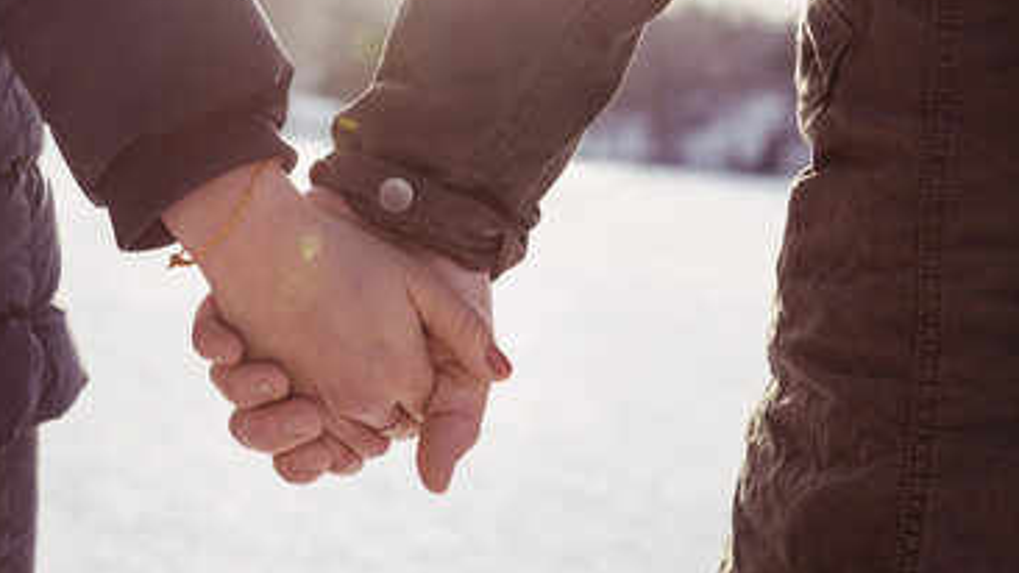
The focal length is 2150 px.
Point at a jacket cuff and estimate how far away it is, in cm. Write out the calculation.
Location: (424, 212)
Edges: (316, 162), (522, 257)
Size in pixels = √((522 − 316)² + (257 − 162)²) = 227 px
Real size ≈ 10.8 cm
Depth = focal length × real size ÷ size in pixels = 2150 × 10.8 ÷ 227 = 102.3 cm
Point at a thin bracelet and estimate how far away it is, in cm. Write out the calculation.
Location: (226, 229)
Edges: (174, 268), (271, 159)
Size in pixels = √((271 − 174)² + (268 − 159)²) = 146 px
Real size ≈ 6.9 cm
Depth = focal length × real size ÷ size in pixels = 2150 × 6.9 ÷ 146 = 101.6 cm
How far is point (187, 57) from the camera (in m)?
0.910
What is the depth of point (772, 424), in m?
0.937
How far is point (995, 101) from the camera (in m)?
0.861
